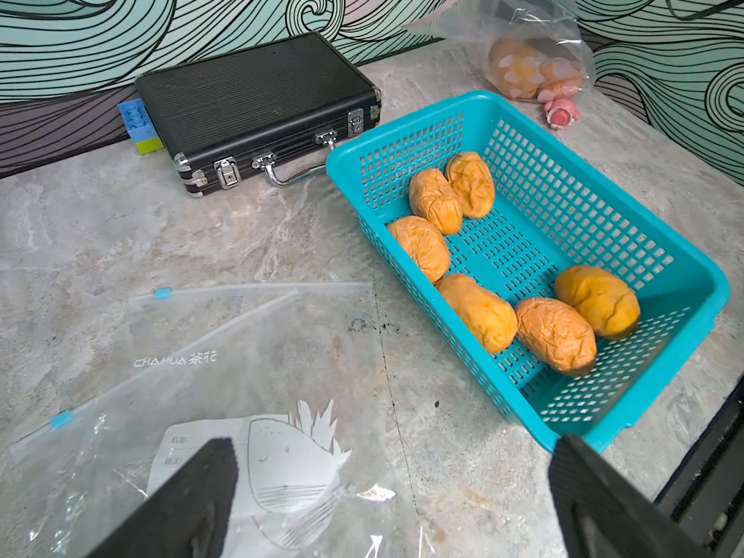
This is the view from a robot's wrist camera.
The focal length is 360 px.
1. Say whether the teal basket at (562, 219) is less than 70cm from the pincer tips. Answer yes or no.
Yes
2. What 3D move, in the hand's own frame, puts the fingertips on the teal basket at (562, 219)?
Right by 21.2cm, down by 9.1cm and forward by 35.4cm
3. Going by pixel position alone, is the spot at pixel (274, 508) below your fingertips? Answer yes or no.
Yes
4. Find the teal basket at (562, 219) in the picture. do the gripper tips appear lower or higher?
Lower
